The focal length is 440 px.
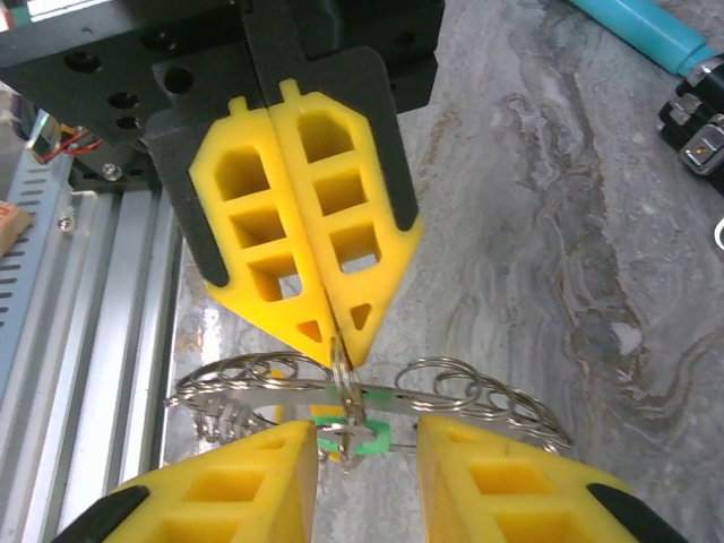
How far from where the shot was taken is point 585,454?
0.250m

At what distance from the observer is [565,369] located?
0.273 m

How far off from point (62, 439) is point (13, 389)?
4.9 centimetres

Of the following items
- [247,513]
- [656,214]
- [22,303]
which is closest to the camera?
[247,513]

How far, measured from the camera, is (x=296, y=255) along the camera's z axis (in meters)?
0.098

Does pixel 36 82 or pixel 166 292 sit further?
pixel 166 292

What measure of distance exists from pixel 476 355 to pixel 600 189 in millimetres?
170

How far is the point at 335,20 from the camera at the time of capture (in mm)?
91

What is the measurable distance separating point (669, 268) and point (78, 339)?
401mm

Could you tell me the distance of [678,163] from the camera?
0.347 metres

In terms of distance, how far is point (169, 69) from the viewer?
9.5cm

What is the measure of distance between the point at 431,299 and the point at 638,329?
135 millimetres

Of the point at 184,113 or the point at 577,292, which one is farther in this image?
the point at 577,292

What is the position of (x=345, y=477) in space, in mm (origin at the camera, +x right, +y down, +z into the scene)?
(-10, 115, 246)

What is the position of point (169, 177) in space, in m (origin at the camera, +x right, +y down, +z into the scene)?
(-0.041, -0.020, 0.093)

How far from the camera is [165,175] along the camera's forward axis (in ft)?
0.306

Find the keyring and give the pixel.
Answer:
(277, 396)

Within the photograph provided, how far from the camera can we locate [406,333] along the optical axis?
285 mm

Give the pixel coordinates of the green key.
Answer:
[368, 432]
